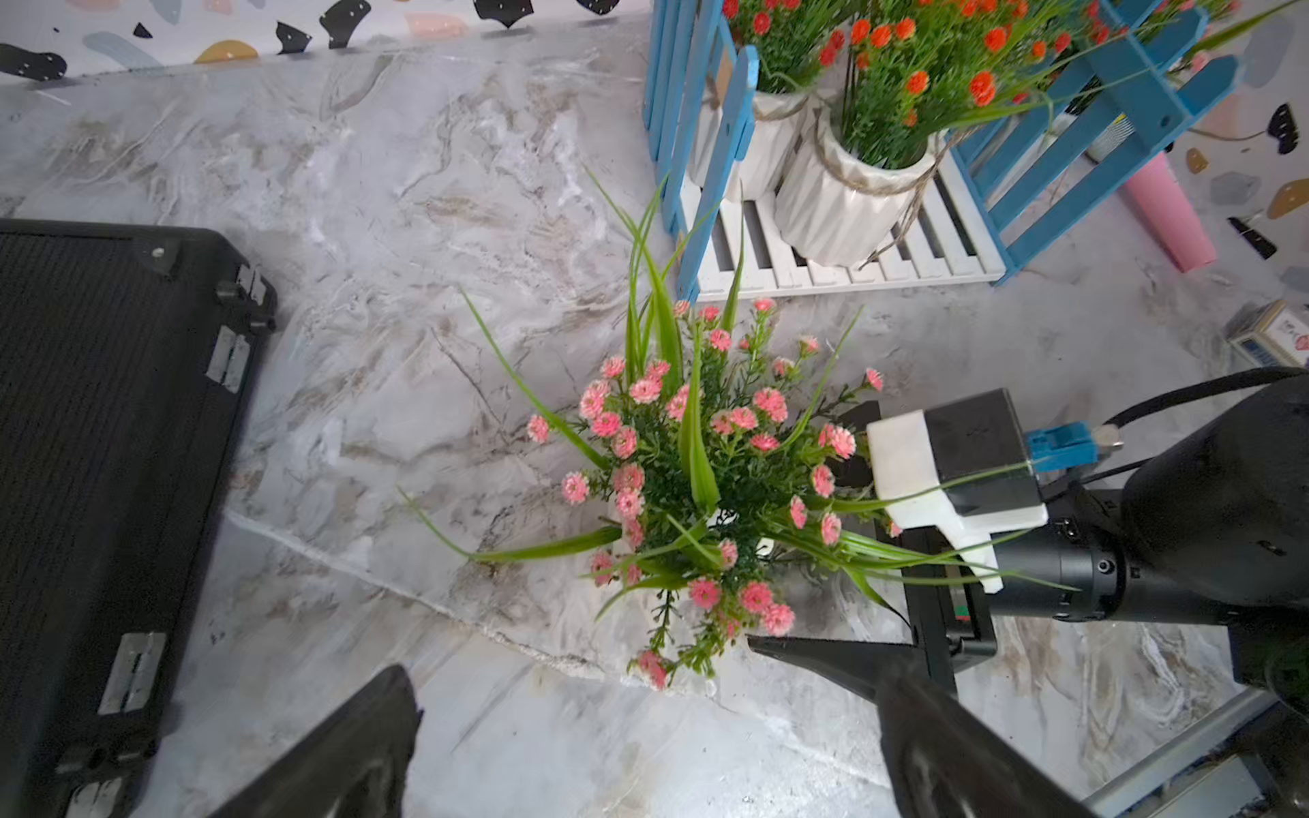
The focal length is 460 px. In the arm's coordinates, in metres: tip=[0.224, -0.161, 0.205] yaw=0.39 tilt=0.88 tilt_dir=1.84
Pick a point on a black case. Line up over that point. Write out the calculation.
Black case: at (138, 313)
Going straight down, the gripper lands at: (601, 654)
Error right in the image ≈ -0.253 m
Error up in the image ≈ 0.158 m
Image right, in the arm's axes = (cos(yaw), sin(yaw)) = (cos(0.39), sin(0.39)) = (0.925, 0.380)
Image up, in the arm's axes = (-sin(yaw), cos(yaw)) = (-0.380, 0.925)
Move = error right * image right + error up * image up = -0.253 * (0.925, 0.380) + 0.158 * (-0.380, 0.925) = (-0.294, 0.050) m
New position = tip + move = (0.224, -0.161) + (-0.294, 0.050) = (-0.070, -0.111) m
Length of the move = sqrt((-0.294)^2 + 0.050^2) = 0.298 m
Lined up already (within 0.02 m)? 0.298 >= 0.02, so no
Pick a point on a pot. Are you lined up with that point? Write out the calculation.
Pot: at (838, 217)
Going straight down, the gripper lands at: (601, 654)
Error right in the image ≈ 0.151 m
Error up in the image ≈ 0.259 m
Image right, in the arm's axes = (cos(yaw), sin(yaw)) = (cos(0.39), sin(0.39)) = (0.925, 0.380)
Image up, in the arm's axes = (-sin(yaw), cos(yaw)) = (-0.380, 0.925)
Move = error right * image right + error up * image up = 0.151 * (0.925, 0.380) + 0.259 * (-0.380, 0.925) = (0.041, 0.297) m
New position = tip + move = (0.224, -0.161) + (0.041, 0.297) = (0.265, 0.136) m
Length of the move = sqrt(0.041^2 + 0.297^2) = 0.300 m
Lined up (within 0.02 m)? 0.300 >= 0.02, so no
